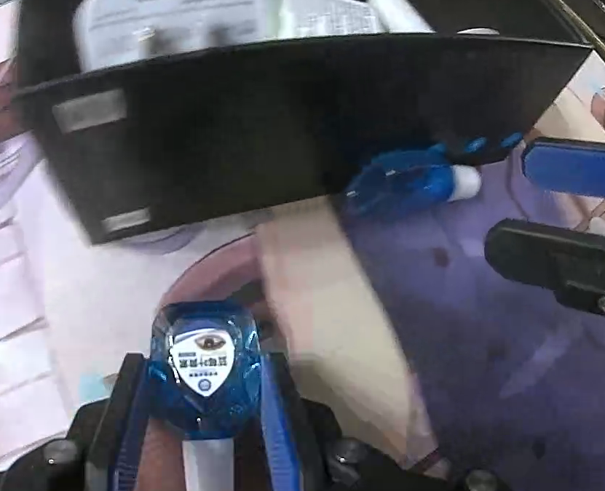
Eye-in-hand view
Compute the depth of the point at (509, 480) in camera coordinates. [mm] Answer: roughly 133 mm
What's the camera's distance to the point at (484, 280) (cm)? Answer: roughly 16.2 cm
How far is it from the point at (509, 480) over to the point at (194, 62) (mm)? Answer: roughly 163 mm
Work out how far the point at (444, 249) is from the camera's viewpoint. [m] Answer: roughly 0.163 m
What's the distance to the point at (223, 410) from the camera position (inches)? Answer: roughly 4.4 in
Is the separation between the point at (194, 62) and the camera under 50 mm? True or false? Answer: false
